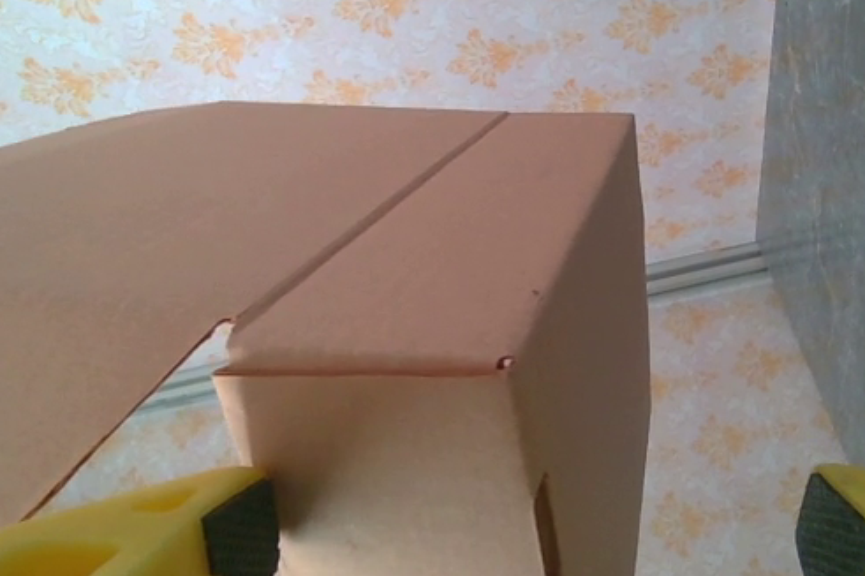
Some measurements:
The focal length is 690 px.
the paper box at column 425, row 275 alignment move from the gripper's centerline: left by 1.6 cm / up by 2.4 cm
